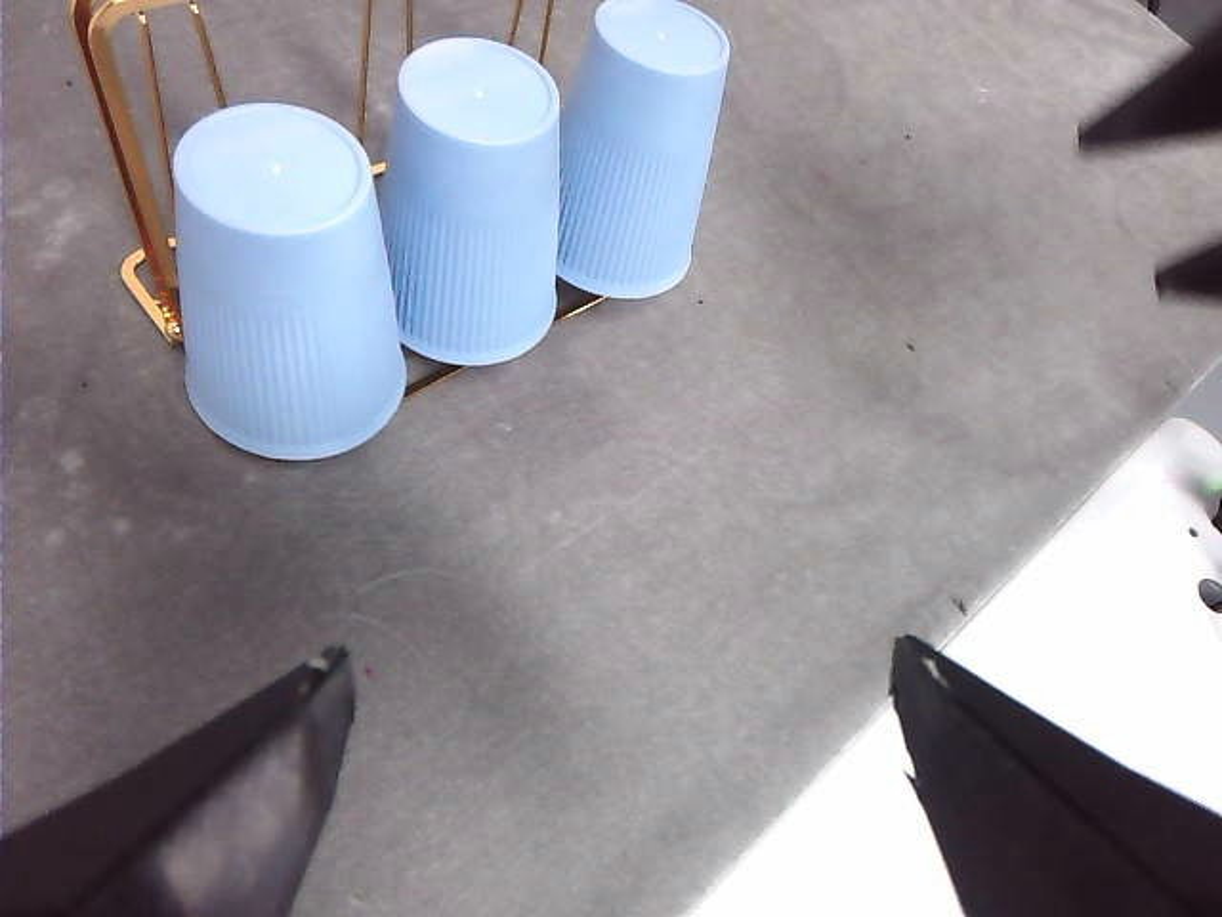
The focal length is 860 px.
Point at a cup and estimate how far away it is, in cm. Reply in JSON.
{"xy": [294, 358], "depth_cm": 28.9}
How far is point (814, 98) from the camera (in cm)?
60.1
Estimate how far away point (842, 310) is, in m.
0.510
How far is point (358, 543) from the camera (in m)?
0.369
